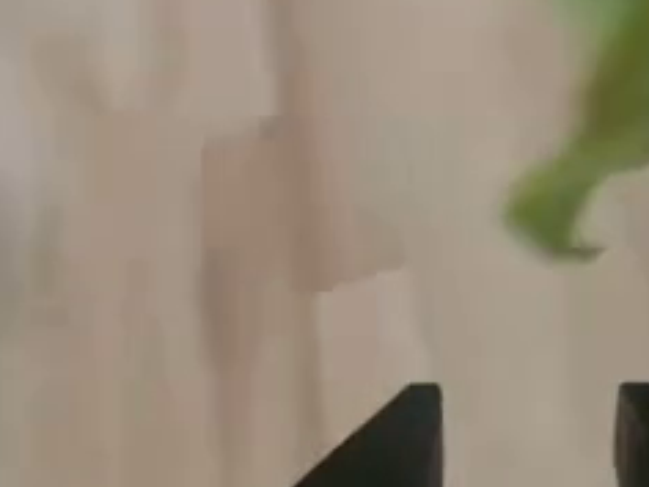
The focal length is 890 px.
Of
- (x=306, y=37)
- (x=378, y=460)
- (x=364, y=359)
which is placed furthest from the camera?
(x=306, y=37)

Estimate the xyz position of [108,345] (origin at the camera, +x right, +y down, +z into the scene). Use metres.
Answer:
(-0.089, 0.044, 0.394)

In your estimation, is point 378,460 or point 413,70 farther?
point 413,70

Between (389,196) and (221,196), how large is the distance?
0.265 feet

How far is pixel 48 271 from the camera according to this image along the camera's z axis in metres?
0.427

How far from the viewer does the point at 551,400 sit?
276mm

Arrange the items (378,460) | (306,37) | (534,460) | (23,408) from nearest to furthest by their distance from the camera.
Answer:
(378,460)
(534,460)
(306,37)
(23,408)

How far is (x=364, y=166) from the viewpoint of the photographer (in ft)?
1.114

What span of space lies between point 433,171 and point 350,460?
24.7cm

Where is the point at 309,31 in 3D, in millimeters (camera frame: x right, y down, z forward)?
(-5, -86, 371)

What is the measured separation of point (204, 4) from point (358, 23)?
87 millimetres

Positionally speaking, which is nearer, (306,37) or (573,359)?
(573,359)

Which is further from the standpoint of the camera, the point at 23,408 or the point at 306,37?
the point at 23,408

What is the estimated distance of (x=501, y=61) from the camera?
1.037 ft

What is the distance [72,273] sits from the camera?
16.44 inches

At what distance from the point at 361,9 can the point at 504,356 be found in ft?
0.505

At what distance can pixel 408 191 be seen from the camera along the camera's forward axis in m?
0.325

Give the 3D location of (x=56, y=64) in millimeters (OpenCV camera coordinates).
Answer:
(-128, -87, 459)

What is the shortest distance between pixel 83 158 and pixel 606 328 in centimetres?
26.3

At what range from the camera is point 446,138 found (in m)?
0.321

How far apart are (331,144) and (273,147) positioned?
1.11 inches

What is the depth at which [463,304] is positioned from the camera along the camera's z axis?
0.302 m

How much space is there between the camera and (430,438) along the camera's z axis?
8.9 centimetres
